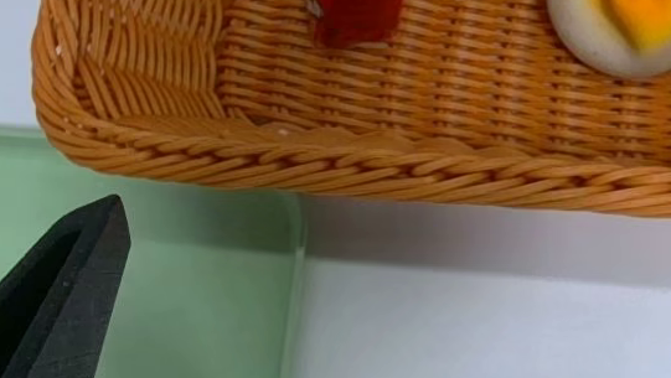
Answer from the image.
### Which has the lower depth value, the surface at (653, 346) or the surface at (26, 305)? Answer in JSON.
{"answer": "surface at (26, 305)"}

### Quick one: the surface at (371, 107) or the orange basket at (502, 170), which is farther out from the camera? Answer in JSON.
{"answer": "surface at (371, 107)"}

### The surface at (452, 114) is how far from the camera, in mm? Answer in JSON.
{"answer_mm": 330}

### What distance is the surface at (311, 13) from the camera at, in mm? Answer in JSON.
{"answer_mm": 322}

